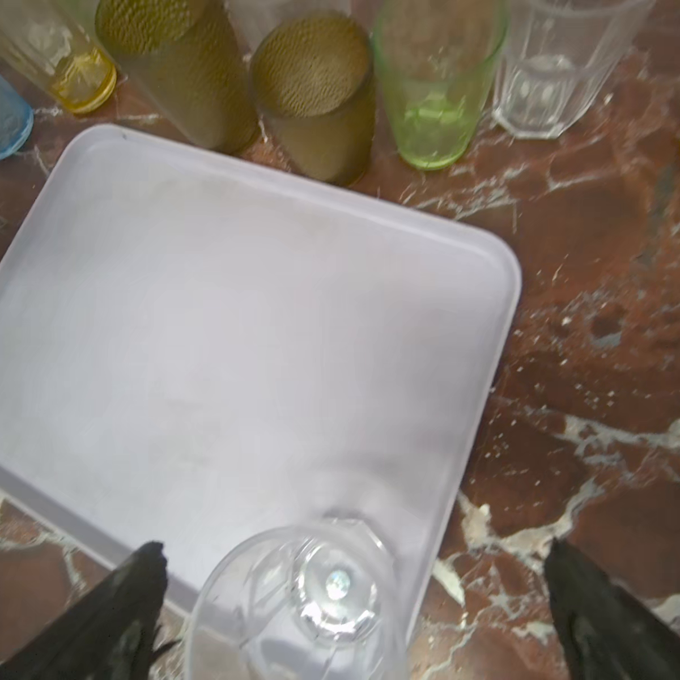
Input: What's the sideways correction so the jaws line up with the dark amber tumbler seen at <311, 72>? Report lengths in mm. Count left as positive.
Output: 30
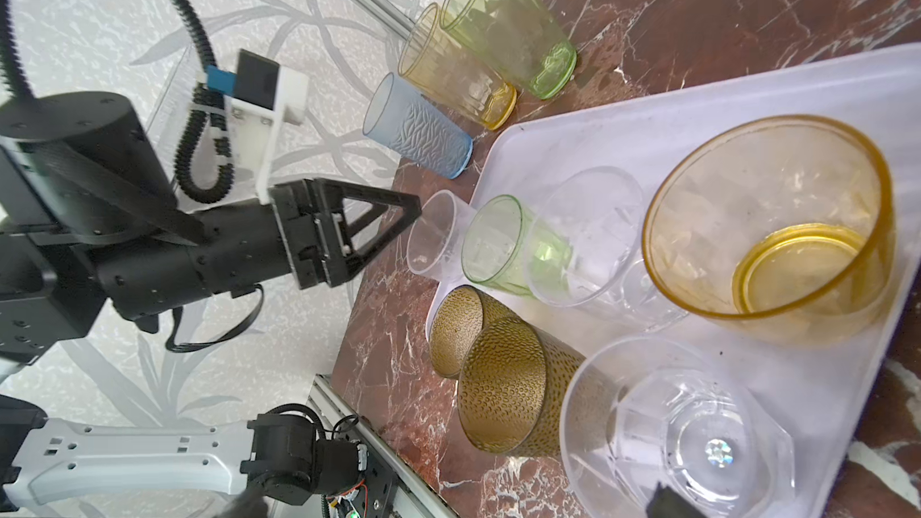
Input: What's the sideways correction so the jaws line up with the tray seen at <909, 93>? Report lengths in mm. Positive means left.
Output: -232
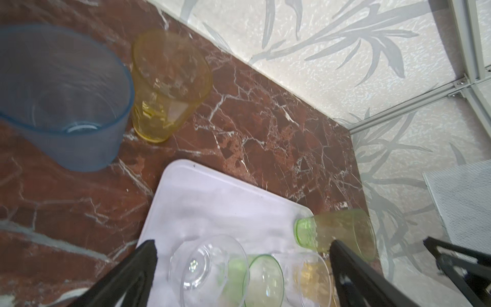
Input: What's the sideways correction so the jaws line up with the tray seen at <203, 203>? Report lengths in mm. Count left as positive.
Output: 70
